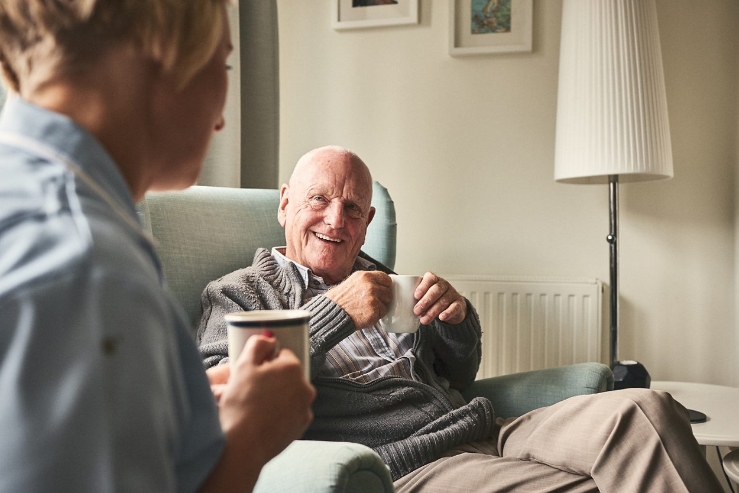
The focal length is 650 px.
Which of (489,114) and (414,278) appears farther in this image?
(489,114)

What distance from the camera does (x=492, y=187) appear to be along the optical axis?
244 centimetres

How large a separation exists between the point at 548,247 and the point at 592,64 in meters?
0.72

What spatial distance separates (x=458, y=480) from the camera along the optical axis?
3.79ft

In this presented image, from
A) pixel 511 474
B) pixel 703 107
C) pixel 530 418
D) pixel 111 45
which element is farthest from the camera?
pixel 703 107

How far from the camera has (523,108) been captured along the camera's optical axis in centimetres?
241

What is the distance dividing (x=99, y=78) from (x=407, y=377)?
1.16m

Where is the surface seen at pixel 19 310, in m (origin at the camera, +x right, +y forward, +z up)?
(-0.19, 0.35, -0.03)

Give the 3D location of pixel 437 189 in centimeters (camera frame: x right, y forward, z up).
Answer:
(26, 248, 22)

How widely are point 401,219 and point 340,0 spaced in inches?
34.5

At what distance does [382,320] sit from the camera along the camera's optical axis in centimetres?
134

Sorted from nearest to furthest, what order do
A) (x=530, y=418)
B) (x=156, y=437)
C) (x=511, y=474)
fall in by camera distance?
(x=156, y=437) → (x=511, y=474) → (x=530, y=418)

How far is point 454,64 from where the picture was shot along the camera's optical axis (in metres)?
2.46

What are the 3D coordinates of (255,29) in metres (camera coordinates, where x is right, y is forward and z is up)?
(-0.40, 2.33, 0.77)

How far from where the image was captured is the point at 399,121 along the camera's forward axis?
2.51 metres

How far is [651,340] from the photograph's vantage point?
236 cm

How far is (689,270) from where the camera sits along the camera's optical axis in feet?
7.61

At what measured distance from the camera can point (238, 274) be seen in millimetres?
1456

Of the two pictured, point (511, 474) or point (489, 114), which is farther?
point (489, 114)

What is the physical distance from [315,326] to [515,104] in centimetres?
149

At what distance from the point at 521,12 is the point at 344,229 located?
1.29 m

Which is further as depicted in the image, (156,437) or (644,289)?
(644,289)

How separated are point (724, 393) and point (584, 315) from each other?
548 millimetres
